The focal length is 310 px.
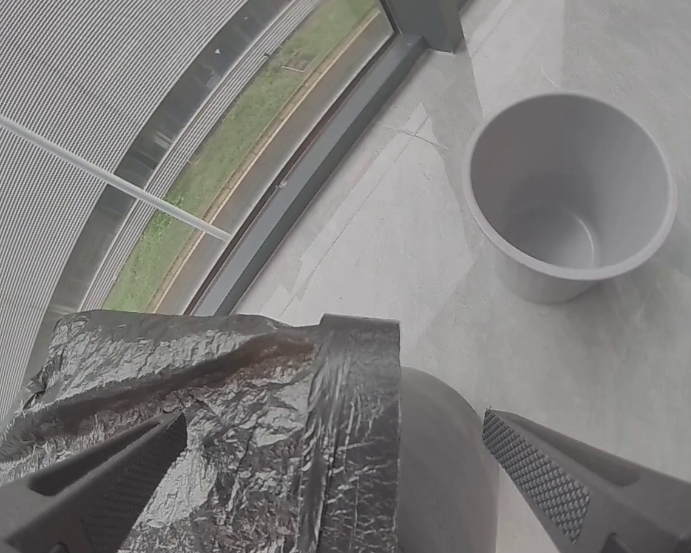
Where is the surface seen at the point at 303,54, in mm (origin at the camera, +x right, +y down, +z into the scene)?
(-85, -469, 569)

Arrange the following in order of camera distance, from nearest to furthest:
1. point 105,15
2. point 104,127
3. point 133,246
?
point 105,15, point 104,127, point 133,246

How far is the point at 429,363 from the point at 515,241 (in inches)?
9.72

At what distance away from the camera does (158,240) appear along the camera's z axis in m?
0.582

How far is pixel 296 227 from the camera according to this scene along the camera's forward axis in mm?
710

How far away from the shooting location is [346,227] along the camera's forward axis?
65.2cm

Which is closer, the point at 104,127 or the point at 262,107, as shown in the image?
the point at 104,127

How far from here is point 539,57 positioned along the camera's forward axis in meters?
0.544

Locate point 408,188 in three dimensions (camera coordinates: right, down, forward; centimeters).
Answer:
(12.8, -17.6, 61.1)

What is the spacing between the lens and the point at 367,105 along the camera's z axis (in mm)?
666

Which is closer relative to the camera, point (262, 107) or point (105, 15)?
point (105, 15)

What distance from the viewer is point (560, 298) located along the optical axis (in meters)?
0.414

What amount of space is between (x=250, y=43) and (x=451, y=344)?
25.62 inches

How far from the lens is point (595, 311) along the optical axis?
41.1 cm

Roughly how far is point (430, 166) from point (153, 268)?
62.1cm

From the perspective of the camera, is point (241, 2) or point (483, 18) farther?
point (483, 18)

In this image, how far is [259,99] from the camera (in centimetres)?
56.6

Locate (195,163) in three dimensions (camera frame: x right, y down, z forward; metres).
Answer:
(-0.293, -0.219, 0.550)

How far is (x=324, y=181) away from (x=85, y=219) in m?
0.504

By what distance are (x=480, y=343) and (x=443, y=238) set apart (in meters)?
0.197

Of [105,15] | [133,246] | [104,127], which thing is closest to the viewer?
[105,15]

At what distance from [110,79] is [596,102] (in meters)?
0.670

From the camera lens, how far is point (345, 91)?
0.691m
